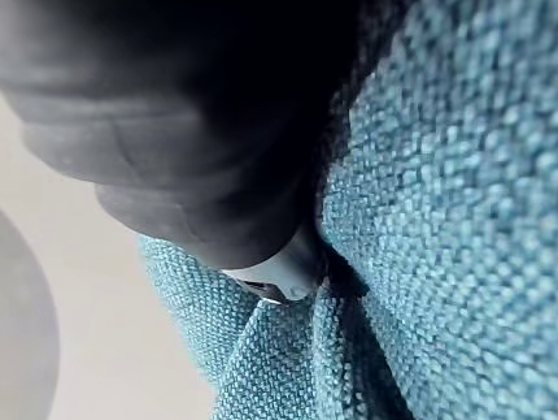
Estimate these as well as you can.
greater camera distance (the point at column 239, row 345, the point at column 483, row 109): The point at column 239, row 345.
measured depth of the point at column 290, row 351: 3.7 in.
nearer item, the point at column 445, row 221 vs the point at column 304, row 403: The point at column 445, row 221.
camera range to the point at column 188, row 277: 4.1 in.
depth to the point at column 373, row 137: 2.4 in.
Distance (the point at column 304, row 403, the point at column 483, row 109): 2.9 in.
